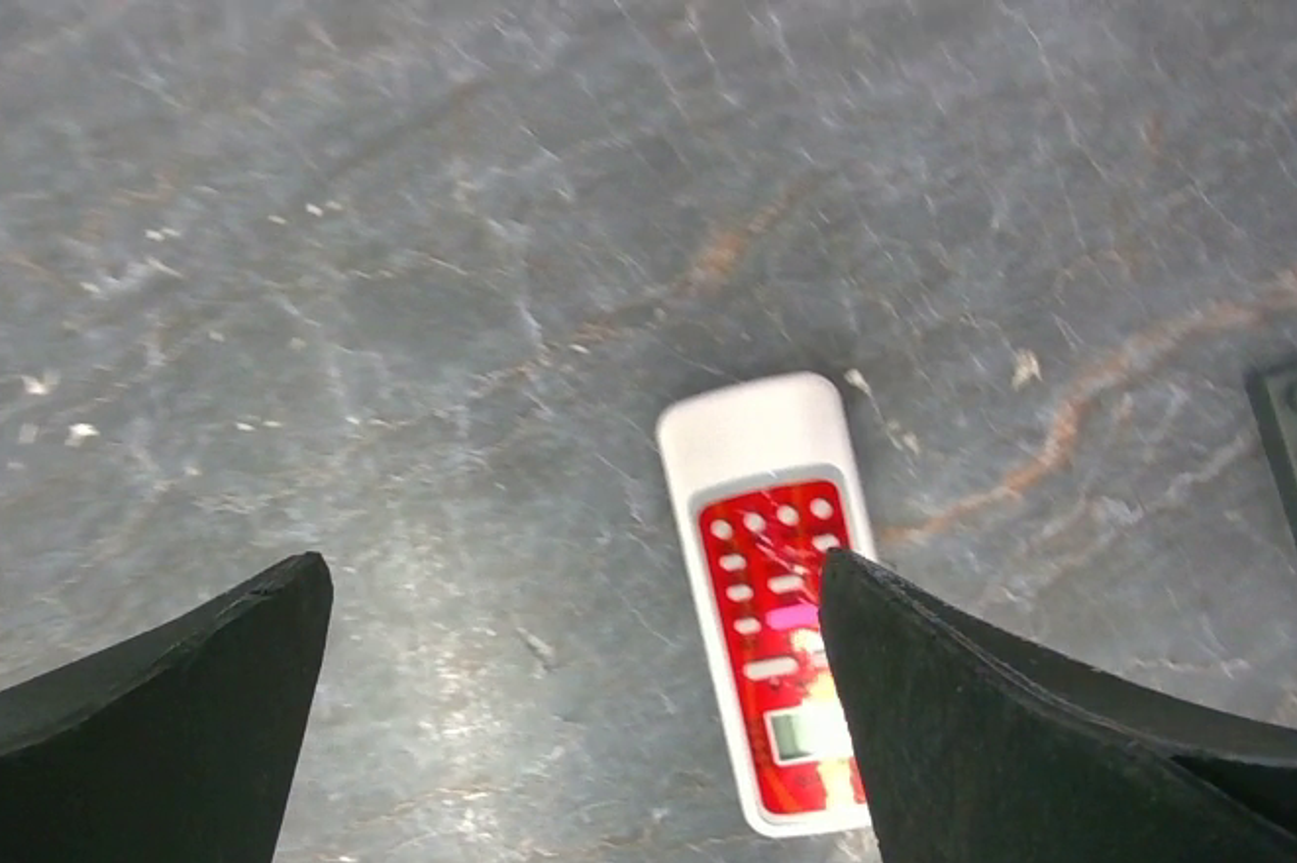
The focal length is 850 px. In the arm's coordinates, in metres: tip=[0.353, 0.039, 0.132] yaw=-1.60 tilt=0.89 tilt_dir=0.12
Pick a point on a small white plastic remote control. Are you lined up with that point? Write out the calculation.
Small white plastic remote control: at (752, 440)
Going straight down, the gripper lands at: (645, 522)
Error right in the image ≈ 0.033 m
Error up in the image ≈ 0.026 m
Image right, in the arm's axes = (cos(yaw), sin(yaw)) = (cos(-1.60), sin(-1.60)) = (-0.029, -1.000)
Image up, in the arm's axes = (-sin(yaw), cos(yaw)) = (1.000, -0.029)
Move = error right × image right + error up × image up = 0.033 × (-0.029, -1.000) + 0.026 × (1.000, -0.029) = (0.025, -0.034) m
Target = tip + move = (0.353, 0.039) + (0.025, -0.034) = (0.378, 0.005) m
Length of the move = √(0.025² + (-0.034)²) = 0.042 m
Lined up (within 0.02 m)? 0.042 ≥ 0.02, so no
